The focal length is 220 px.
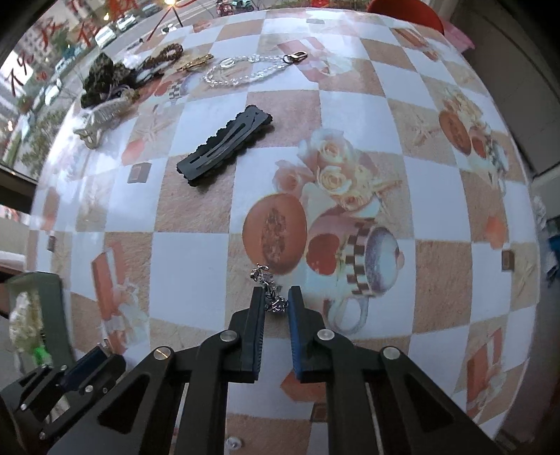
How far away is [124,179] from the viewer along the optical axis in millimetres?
162

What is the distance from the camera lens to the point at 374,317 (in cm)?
12.2

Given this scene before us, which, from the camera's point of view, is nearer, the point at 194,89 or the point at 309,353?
the point at 309,353

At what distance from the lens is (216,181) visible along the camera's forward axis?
15.1cm

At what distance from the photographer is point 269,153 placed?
0.501ft

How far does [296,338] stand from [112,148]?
0.25 metres

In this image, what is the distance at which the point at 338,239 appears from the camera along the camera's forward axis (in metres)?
0.14

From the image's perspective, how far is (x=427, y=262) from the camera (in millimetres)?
126

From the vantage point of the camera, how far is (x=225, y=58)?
0.19 meters

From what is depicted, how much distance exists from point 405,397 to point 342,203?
0.12 meters

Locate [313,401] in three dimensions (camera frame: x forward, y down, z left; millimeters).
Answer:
(111, 118, -24)

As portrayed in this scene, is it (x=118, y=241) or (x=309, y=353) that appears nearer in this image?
(x=309, y=353)

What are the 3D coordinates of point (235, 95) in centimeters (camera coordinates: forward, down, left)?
(17.1, -12.2, 4.0)

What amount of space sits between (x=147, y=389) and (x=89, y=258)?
0.599ft

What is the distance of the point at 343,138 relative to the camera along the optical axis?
0.496 feet

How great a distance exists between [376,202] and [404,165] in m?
0.04

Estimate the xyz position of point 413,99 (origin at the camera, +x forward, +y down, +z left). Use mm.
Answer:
(157, -129, -132)

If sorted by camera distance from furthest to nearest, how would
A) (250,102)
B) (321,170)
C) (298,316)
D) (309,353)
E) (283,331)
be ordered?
(250,102) > (321,170) > (283,331) > (298,316) > (309,353)

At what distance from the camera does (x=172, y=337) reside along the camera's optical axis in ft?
0.42

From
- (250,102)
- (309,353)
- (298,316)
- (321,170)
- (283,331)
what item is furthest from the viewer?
(250,102)

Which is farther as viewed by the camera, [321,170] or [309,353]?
[321,170]

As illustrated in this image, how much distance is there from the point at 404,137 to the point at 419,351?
0.17 meters

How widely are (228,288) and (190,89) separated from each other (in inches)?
7.92
